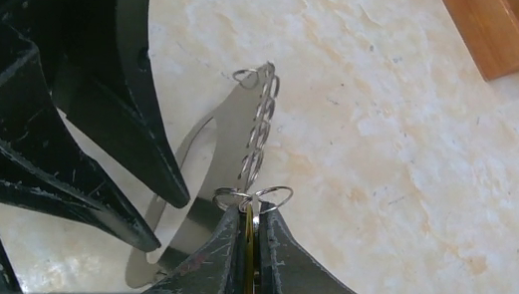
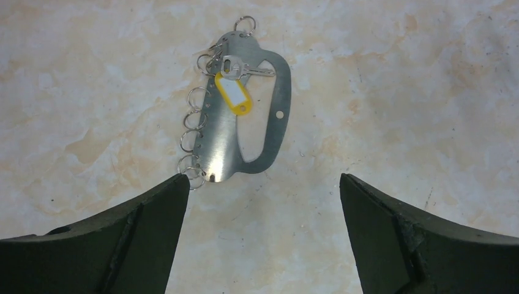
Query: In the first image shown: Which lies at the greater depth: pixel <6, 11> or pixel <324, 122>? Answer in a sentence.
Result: Of pixel <6, 11> and pixel <324, 122>, the one with the larger depth is pixel <324, 122>.
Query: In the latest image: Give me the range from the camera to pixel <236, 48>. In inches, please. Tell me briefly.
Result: The range from the camera to pixel <236, 48> is 10.5 in.
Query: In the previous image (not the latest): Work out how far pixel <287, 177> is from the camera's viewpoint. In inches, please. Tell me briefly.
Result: The distance from the camera to pixel <287, 177> is 11.4 in.
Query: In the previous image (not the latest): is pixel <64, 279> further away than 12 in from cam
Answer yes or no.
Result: No.
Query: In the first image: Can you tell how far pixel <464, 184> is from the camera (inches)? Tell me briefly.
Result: From the lens, pixel <464, 184> is about 13.5 in away.
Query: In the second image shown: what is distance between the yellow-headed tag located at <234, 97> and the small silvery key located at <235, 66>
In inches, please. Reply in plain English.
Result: Straight-line distance, the yellow-headed tag located at <234, 97> to the small silvery key located at <235, 66>: 1.3 in.
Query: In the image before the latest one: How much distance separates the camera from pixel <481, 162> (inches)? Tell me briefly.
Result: The distance between the lens and pixel <481, 162> is 14.1 in.
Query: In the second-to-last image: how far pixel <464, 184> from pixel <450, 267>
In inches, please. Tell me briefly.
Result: Pixel <464, 184> and pixel <450, 267> are 2.8 in apart.
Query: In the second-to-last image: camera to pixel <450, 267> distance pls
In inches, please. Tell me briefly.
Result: Looking through the camera, pixel <450, 267> is about 12.3 in away.
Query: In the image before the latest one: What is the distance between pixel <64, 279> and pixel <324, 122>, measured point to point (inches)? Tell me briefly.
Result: The straight-line distance between pixel <64, 279> and pixel <324, 122> is 7.7 in.
